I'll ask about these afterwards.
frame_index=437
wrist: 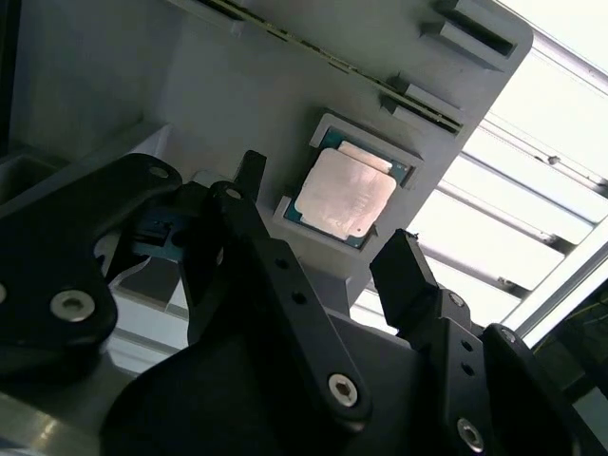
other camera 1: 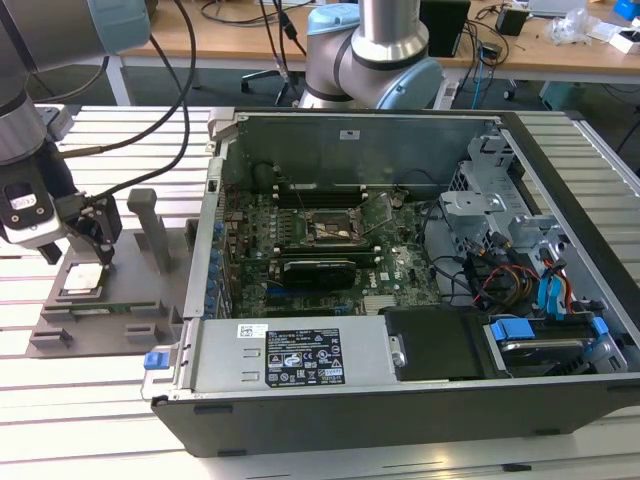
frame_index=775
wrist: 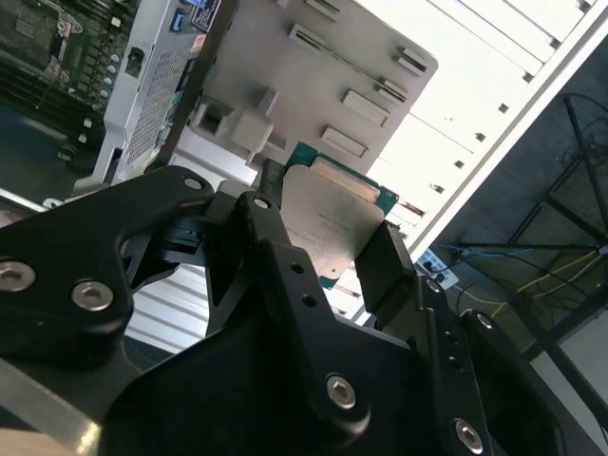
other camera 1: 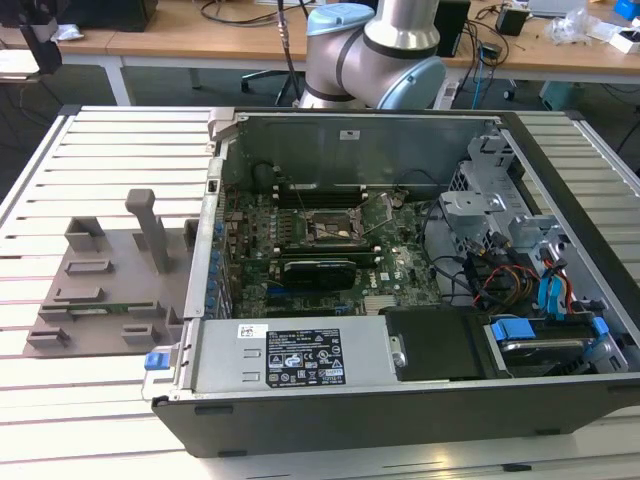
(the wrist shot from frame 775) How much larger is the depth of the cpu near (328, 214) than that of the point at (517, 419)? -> 53 millimeters
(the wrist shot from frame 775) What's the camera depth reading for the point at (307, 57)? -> 407 millimeters
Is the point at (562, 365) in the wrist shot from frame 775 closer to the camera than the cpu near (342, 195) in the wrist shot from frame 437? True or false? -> false
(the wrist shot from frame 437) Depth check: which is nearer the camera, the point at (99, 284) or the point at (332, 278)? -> the point at (99, 284)
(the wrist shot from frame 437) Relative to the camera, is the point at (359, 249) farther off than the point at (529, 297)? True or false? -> false
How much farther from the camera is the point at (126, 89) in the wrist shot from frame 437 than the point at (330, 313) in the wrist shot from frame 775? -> 106 millimeters
